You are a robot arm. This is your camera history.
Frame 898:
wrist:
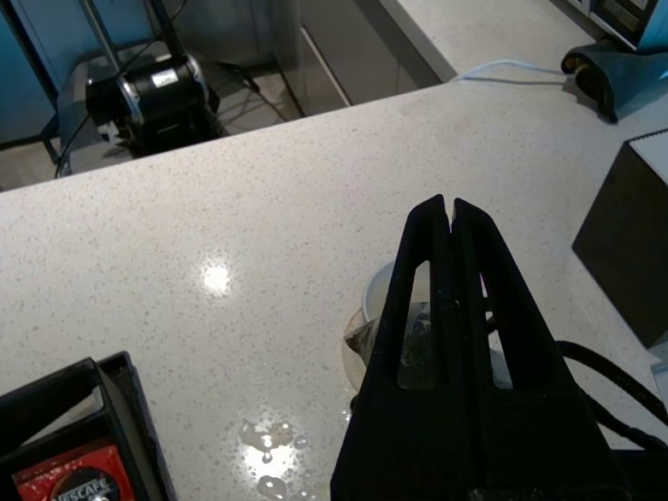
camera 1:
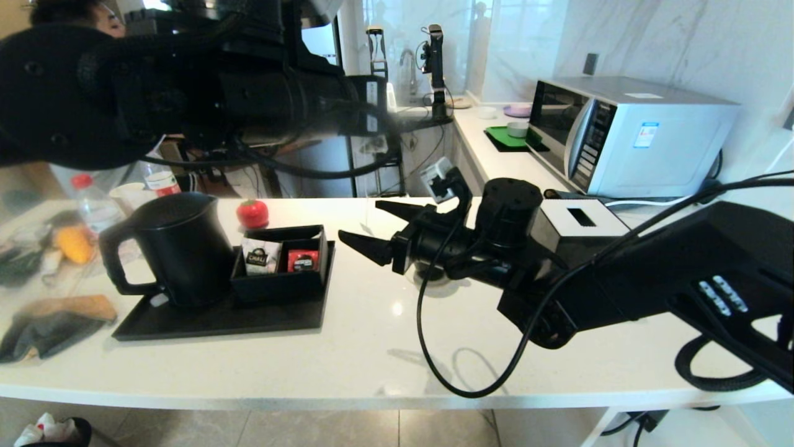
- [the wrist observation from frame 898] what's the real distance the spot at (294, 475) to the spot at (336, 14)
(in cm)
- 100 centimetres.
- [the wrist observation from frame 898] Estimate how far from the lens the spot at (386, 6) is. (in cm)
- 91 centimetres.
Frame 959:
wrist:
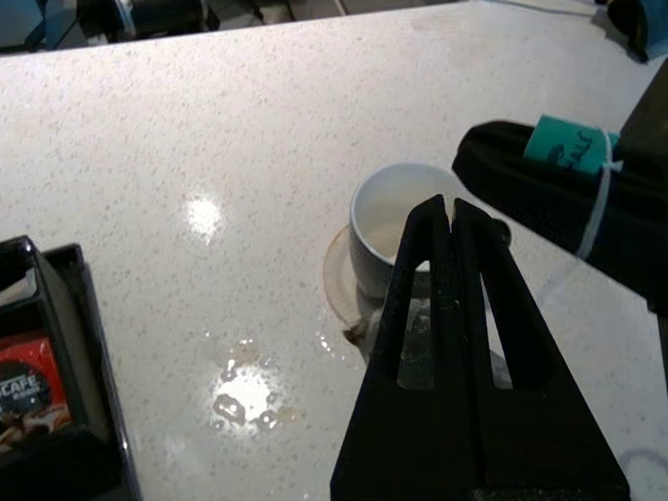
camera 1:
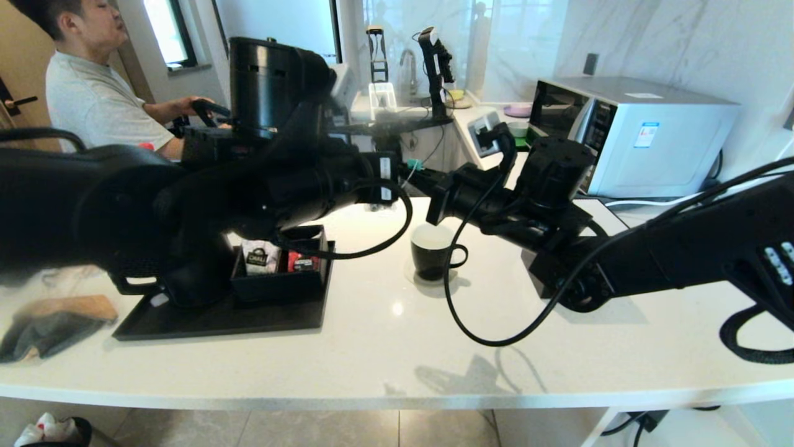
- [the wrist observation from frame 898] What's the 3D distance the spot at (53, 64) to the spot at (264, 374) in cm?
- 153 centimetres.
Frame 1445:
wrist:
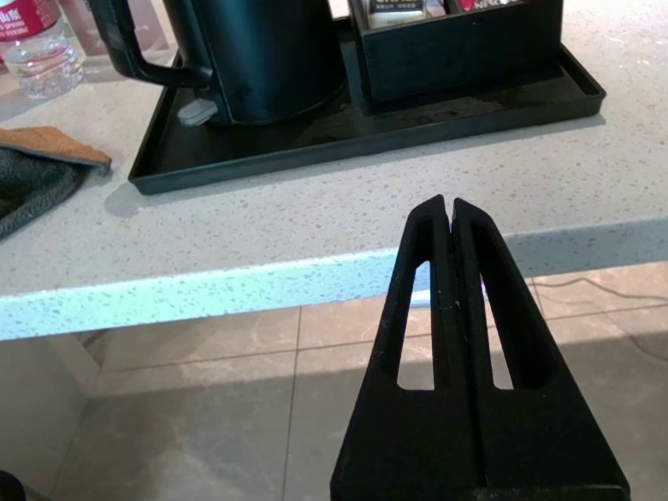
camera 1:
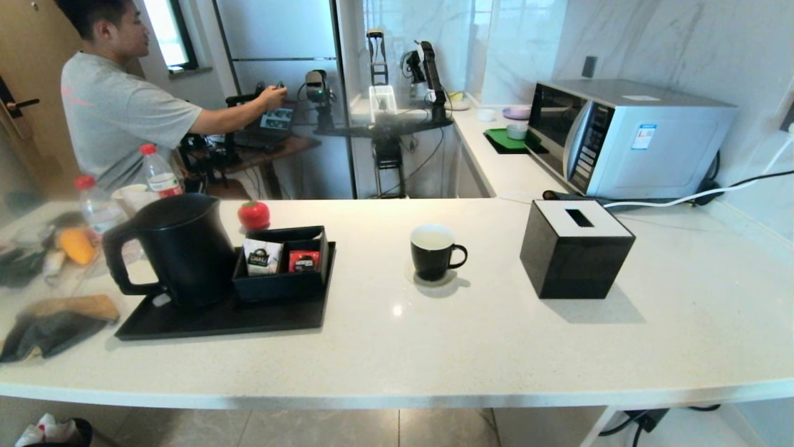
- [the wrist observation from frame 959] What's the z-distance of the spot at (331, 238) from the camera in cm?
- 47 centimetres.
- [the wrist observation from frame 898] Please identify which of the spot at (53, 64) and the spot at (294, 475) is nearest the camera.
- The spot at (294, 475).
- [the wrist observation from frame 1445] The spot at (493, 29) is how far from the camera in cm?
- 44 centimetres.
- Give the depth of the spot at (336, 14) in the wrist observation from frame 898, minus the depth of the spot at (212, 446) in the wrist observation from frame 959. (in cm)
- 80 centimetres.
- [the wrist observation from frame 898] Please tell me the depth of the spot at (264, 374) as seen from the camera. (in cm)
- 50 centimetres.
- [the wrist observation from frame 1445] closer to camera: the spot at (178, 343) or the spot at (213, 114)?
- The spot at (213, 114).
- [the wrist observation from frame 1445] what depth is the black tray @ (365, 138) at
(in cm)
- 42 centimetres.
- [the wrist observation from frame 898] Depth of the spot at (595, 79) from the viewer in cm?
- 67 centimetres.
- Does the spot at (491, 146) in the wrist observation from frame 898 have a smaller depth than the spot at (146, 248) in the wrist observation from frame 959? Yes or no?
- No.
